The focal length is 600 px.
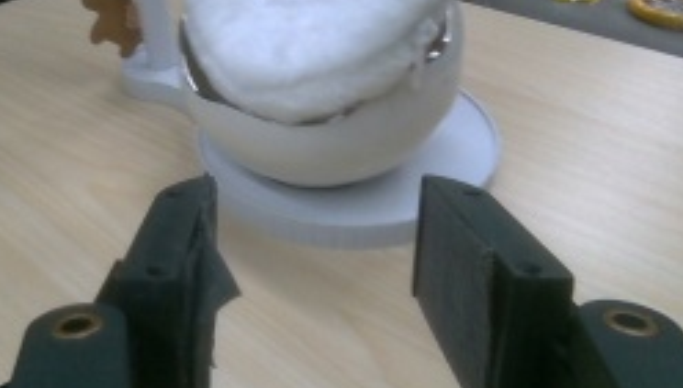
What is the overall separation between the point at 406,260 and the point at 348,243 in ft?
0.090

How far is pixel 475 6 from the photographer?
0.499 meters

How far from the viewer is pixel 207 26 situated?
0.252m

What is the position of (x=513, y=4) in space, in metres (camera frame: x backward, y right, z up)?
(-2.093, 0.571, 0.641)

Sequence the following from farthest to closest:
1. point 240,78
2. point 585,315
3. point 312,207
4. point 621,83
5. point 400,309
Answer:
point 621,83 > point 312,207 > point 400,309 > point 240,78 > point 585,315

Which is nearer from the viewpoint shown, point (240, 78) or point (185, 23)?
point (240, 78)

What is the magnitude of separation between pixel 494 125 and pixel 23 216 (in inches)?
10.27

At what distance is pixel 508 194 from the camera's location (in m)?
0.324

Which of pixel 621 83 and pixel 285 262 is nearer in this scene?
pixel 285 262

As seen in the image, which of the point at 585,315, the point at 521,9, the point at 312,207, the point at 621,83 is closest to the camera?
the point at 585,315

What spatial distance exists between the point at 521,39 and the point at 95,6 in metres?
0.305

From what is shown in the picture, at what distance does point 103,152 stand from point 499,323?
0.304m

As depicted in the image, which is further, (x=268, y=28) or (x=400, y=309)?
(x=400, y=309)

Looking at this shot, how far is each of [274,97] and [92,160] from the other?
0.154m

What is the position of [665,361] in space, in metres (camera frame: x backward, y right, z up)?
(-0.066, 0.033, -0.017)

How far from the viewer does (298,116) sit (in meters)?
0.234

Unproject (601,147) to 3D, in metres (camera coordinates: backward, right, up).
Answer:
(-0.359, 0.145, 0.027)

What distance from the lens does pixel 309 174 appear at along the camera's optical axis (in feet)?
0.871

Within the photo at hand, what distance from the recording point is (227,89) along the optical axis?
24.2 cm

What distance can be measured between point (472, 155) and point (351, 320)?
123 millimetres

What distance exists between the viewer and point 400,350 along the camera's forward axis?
0.806ft

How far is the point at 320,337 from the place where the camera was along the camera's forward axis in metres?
0.247

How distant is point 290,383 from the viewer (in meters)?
0.230
